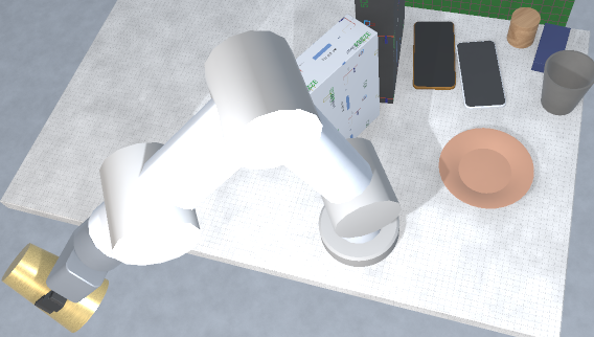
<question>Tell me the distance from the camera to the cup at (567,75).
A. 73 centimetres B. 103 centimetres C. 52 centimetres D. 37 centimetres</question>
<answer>B. 103 centimetres</answer>
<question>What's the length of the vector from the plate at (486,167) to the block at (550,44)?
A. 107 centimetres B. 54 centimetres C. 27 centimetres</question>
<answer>C. 27 centimetres</answer>
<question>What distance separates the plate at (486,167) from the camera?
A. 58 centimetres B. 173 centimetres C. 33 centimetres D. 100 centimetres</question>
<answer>D. 100 centimetres</answer>
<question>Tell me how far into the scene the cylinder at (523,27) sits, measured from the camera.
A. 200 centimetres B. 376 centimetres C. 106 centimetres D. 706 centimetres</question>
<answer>C. 106 centimetres</answer>
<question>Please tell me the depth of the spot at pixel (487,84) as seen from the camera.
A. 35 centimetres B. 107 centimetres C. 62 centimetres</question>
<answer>B. 107 centimetres</answer>
